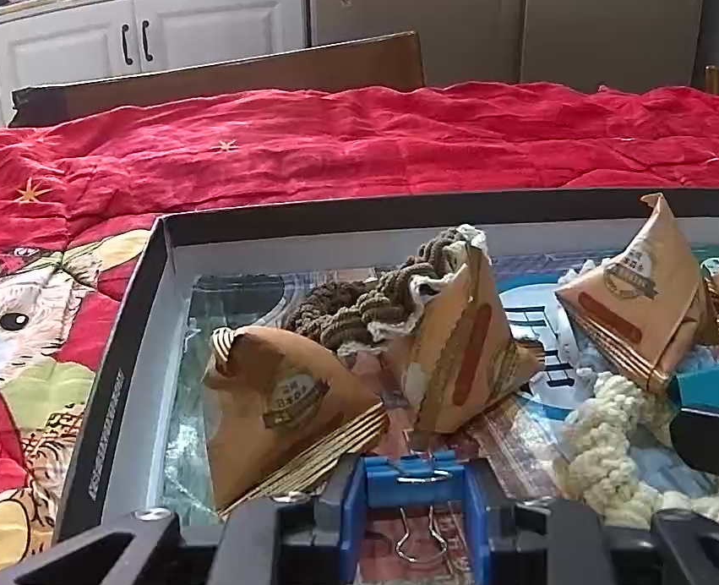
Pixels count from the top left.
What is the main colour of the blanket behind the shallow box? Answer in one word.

Red

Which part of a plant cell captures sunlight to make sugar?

The chloroplast

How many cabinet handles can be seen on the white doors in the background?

There are two handles.

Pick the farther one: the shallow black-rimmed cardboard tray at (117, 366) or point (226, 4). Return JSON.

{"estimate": "point (226, 4)"}

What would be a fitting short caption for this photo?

Gripper over a box of snack packets

